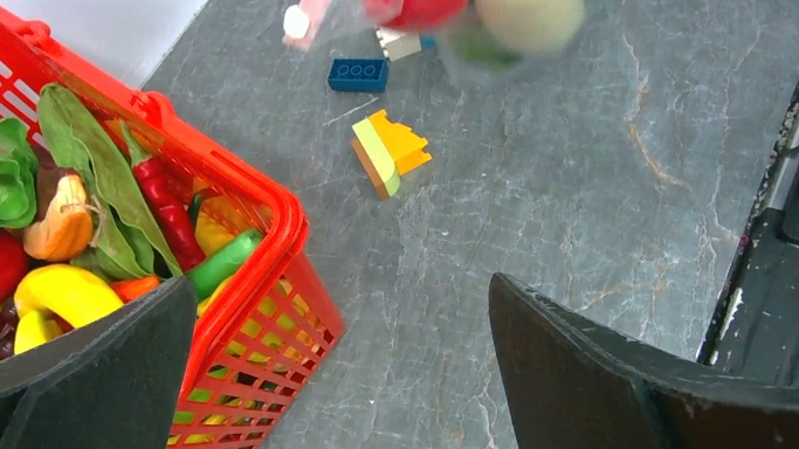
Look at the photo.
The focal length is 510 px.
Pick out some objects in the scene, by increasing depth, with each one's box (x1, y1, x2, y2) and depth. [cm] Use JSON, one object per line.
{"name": "yellow toy banana", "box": [14, 264, 123, 329], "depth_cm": 35.2}
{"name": "green leafy toy vegetable", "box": [37, 84, 181, 279], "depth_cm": 36.7}
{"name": "red toy chili pepper", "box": [122, 123, 205, 272], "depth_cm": 39.3}
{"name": "orange toy block", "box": [367, 109, 432, 175], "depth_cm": 50.4}
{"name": "blue toy brick", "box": [328, 58, 388, 92], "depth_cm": 57.7}

